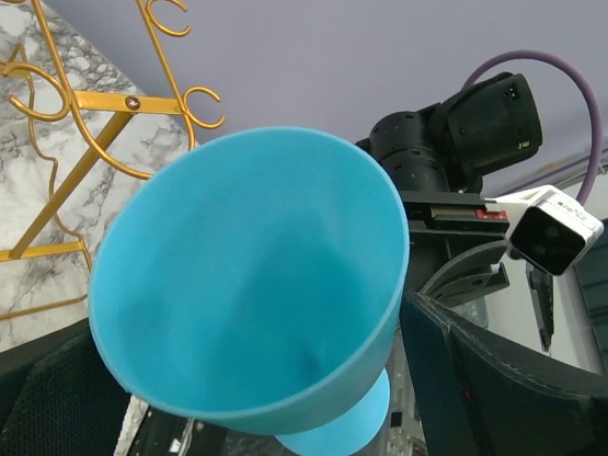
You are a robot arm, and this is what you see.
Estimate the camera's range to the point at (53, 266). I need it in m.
0.517 m
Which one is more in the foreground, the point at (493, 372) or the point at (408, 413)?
The point at (493, 372)
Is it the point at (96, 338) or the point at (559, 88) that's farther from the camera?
The point at (559, 88)
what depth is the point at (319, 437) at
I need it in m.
0.224 m
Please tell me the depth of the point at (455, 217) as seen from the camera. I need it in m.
0.273 m
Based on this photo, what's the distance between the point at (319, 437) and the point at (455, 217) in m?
0.155 m
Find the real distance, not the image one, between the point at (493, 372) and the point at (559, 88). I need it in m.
0.686 m
